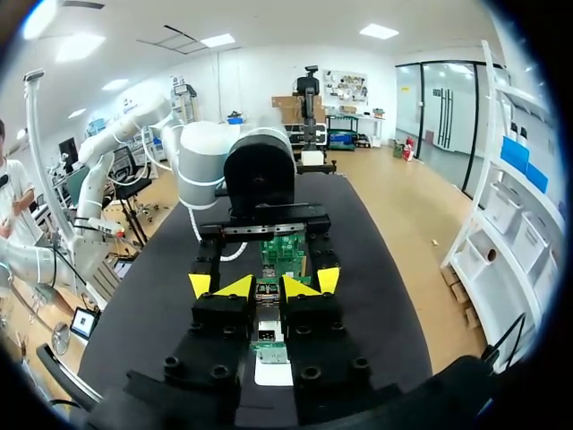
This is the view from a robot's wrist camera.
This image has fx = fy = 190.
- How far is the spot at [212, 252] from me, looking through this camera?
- Somewhere near 12.3cm.
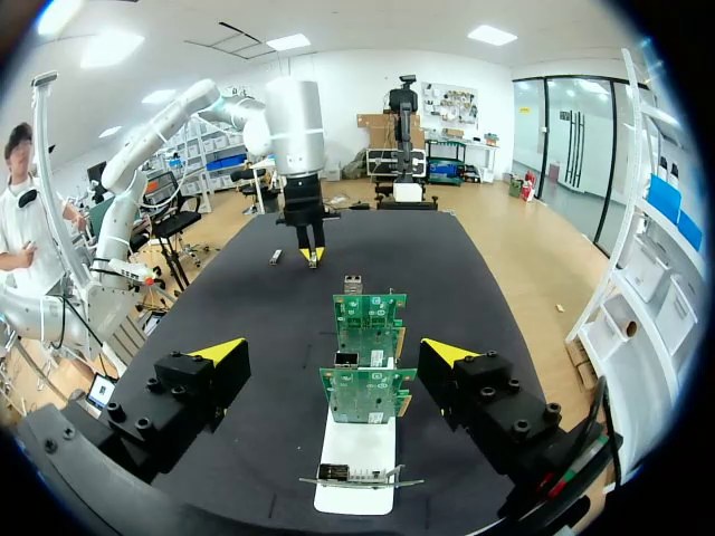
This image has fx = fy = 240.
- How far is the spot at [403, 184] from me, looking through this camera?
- Somewhere near 192.0cm.
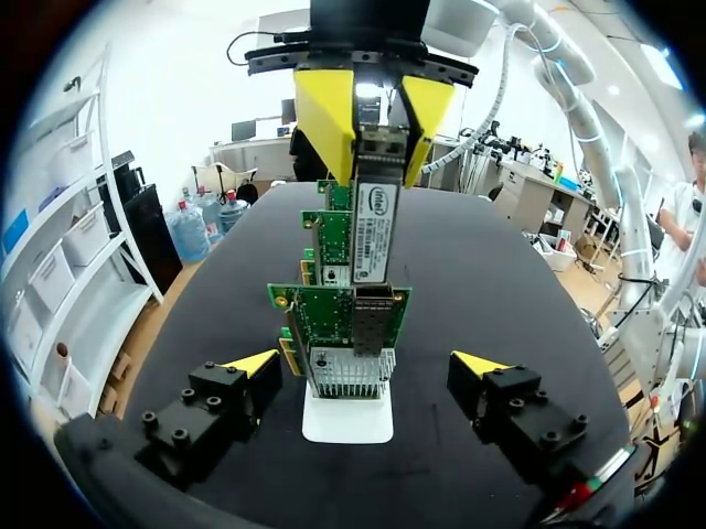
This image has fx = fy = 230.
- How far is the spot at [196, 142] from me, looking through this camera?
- Somewhere near 173.5cm.
